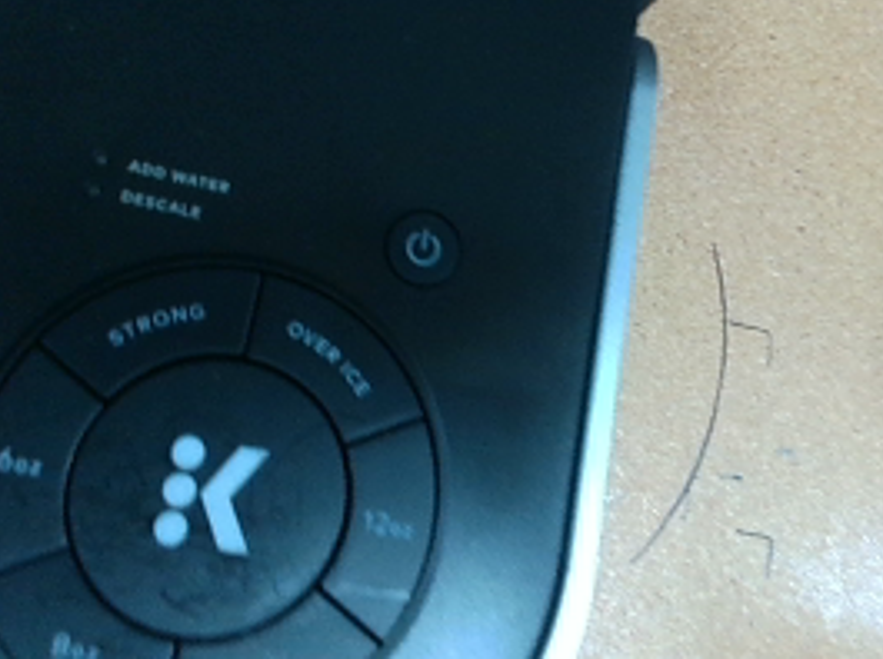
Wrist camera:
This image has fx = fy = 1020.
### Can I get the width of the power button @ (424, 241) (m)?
0.011 m

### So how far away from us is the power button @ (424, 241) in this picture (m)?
0.162 m

